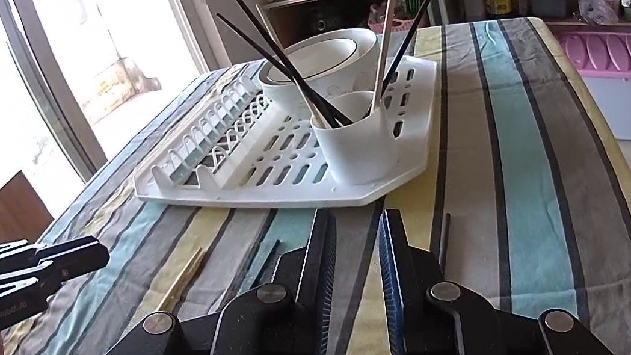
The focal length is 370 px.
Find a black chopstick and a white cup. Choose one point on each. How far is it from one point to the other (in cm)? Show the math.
Black chopstick: at (325, 108), depth ≈ 33.9 cm
White cup: at (358, 151), depth ≈ 30.9 cm
Gap across the image ≈ 4.8 cm
Depth gap = 33.9 - 30.9 = 3.0 cm
Straight-line distance = √(gap across the image² + depth gap²) = √(4.8² + 3.0²) = 5.7 cm
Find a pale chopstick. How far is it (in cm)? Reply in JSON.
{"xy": [385, 35], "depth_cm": 30.2}
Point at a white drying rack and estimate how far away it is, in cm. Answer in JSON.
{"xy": [237, 151], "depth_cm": 42.1}
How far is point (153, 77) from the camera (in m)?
3.151
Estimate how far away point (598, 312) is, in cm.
17.1
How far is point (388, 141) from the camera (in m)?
0.321
